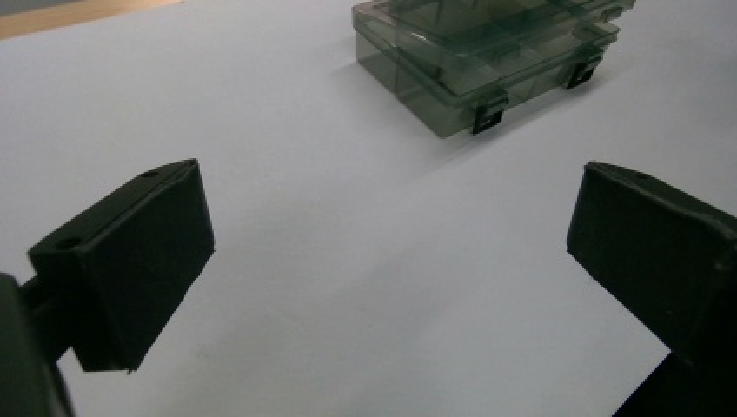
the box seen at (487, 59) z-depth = 275 mm
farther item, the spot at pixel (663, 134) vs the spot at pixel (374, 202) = the spot at pixel (663, 134)
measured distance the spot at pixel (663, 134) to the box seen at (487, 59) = 167 mm
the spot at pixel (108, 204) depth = 70 mm
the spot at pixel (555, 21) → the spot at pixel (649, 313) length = 314 mm
